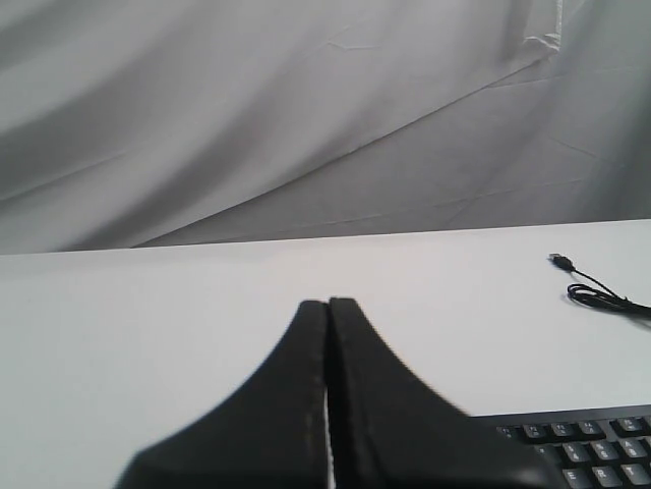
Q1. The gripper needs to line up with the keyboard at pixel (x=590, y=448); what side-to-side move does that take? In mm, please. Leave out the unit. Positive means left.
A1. -116

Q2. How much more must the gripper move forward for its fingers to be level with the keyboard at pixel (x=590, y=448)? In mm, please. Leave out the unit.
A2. 73

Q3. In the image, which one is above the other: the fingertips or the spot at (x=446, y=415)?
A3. the fingertips

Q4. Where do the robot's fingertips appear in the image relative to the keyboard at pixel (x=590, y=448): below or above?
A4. above

